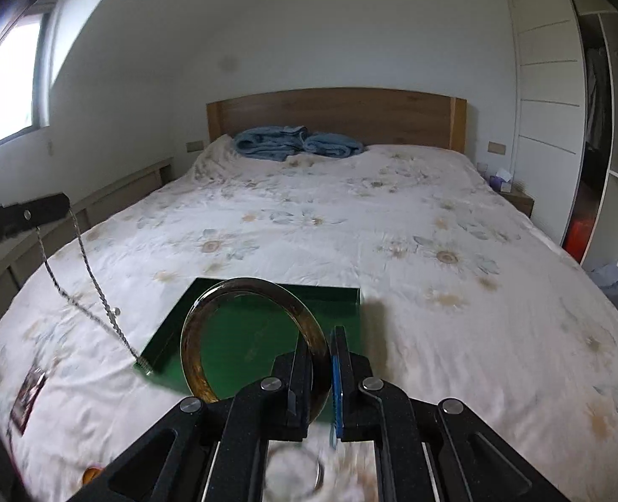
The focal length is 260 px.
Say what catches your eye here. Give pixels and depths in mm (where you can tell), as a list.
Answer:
- green tray (252,340): 367 mm
- brown bangle (248,298)
- silver chain (105,304)

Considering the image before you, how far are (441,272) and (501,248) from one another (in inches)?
10.00

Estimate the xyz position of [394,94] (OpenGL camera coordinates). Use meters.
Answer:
(0.548, 1.050, -1.444)

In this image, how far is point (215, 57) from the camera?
4.961ft

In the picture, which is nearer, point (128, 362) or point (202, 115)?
point (128, 362)

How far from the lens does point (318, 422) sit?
0.251 meters

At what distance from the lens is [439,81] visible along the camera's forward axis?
136.8 cm

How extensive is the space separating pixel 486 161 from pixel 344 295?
6.225 ft

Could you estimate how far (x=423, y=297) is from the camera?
1.386 feet

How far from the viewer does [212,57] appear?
1.514 metres

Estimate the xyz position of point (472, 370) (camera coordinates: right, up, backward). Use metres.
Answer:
(0.223, -0.161, -0.279)

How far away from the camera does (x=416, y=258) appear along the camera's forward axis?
0.534 meters

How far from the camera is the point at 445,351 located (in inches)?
12.41

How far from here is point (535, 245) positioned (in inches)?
21.81

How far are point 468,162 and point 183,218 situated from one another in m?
1.484

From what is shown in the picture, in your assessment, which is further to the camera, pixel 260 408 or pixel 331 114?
pixel 331 114

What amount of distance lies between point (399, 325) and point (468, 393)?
0.502 ft

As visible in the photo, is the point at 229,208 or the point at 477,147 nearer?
the point at 229,208
